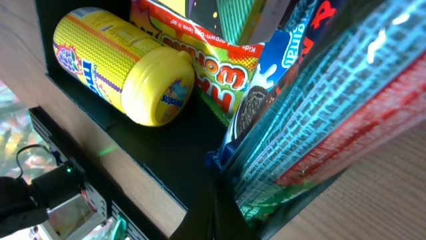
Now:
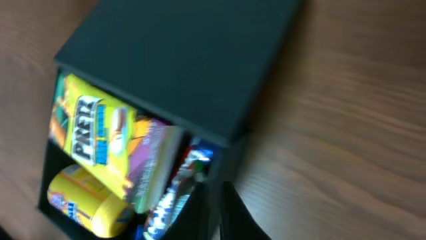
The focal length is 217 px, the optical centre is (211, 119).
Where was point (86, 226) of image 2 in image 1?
[115, 103]
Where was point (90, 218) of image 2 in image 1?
[118, 89]
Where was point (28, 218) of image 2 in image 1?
[65, 104]
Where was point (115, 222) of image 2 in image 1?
[160, 100]
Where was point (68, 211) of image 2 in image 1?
[86, 77]
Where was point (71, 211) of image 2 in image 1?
[90, 77]
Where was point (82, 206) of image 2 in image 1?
[103, 68]
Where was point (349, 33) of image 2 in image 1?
out of view
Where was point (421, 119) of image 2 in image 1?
out of view
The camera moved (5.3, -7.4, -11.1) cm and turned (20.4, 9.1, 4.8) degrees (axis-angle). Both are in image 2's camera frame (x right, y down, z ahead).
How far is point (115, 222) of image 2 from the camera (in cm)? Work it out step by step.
Match in image 1: (160, 100)
Lens distortion: small
With the camera's turn undone = (160, 100) rotated by (-20.4, -9.1, -4.8) degrees = (121, 186)
Parallax in y = 186 - 222 = -36 px
Pixels from centre = 186 - 119 = 67 px
Depth = (focal length * move down - pixels from centre * move ahead) / parallax = (217 * (-7.4) - 67 * (-11.1)) / (-36) = (-1605.8 - (-743.7)) / (-36) = -862.1 / (-36) = 23.9 cm
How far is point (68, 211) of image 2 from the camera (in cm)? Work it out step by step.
Match in image 1: (86, 77)
Lens distortion: small
With the camera's turn undone = (86, 77) rotated by (-20.4, -9.1, -4.8) degrees = (34, 168)
Parallax in y = 168 - 211 = -43 px
Pixels from centre = 168 - 119 = 49 px
Depth = (focal length * move down - pixels from centre * move ahead) / parallax = (217 * (-7.4) - 49 * (-11.1)) / (-43) = (-1605.8 - (-543.9)) / (-43) = -1061.9 / (-43) = 24.7 cm
